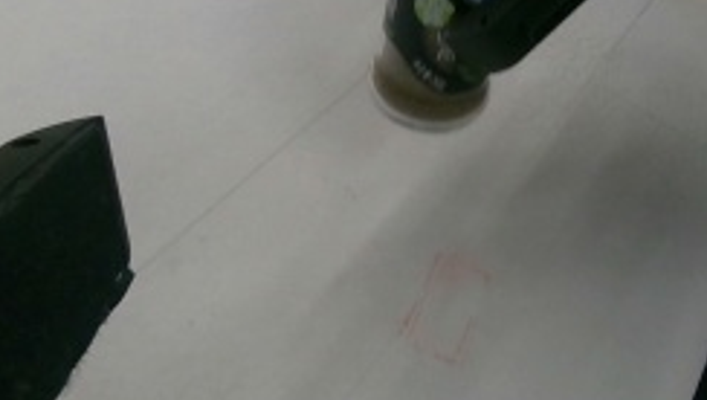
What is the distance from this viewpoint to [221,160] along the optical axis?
0.281m

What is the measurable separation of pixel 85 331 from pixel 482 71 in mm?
134

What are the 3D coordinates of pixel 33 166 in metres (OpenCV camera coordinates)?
(-0.036, -0.004, 0.073)

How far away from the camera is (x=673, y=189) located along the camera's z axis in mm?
304

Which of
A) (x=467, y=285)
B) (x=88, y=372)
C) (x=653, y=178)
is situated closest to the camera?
(x=88, y=372)

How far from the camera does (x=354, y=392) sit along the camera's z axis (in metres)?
0.226

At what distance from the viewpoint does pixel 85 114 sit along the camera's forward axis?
287mm

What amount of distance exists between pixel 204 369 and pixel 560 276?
150 mm

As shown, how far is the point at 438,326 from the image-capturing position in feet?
0.807

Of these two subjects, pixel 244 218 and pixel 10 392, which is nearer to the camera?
pixel 10 392

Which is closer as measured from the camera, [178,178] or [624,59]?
[178,178]

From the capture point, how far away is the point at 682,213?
0.296 m

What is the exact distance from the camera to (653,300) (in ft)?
0.867

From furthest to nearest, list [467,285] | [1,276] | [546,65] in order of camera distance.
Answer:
[546,65] > [467,285] > [1,276]

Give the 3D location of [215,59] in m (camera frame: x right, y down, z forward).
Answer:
(-0.068, -0.070, 0.317)

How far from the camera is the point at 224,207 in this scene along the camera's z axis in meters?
0.267

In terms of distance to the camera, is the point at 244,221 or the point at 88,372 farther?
the point at 244,221

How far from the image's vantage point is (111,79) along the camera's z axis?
0.989 feet

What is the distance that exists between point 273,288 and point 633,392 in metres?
0.146

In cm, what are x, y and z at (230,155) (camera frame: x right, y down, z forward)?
(-5.4, -2.0, 28.3)

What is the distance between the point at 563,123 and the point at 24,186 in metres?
0.292

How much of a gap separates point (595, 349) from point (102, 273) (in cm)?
21.5

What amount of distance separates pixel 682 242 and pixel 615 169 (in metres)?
0.047
